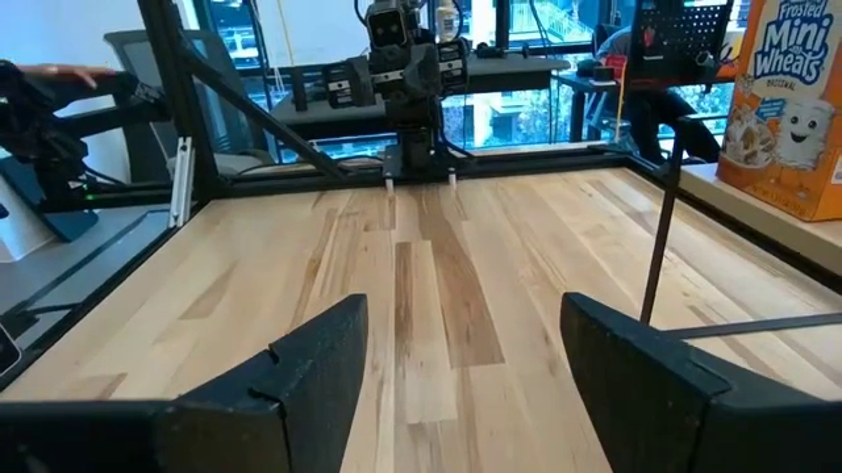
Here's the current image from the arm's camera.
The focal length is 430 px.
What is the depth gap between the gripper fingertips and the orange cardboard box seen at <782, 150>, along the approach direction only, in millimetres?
Around 117 millimetres to go.
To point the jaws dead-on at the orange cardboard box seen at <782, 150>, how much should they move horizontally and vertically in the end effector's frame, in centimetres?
Move the gripper 16.5 centimetres to the right and 2.2 centimetres up.
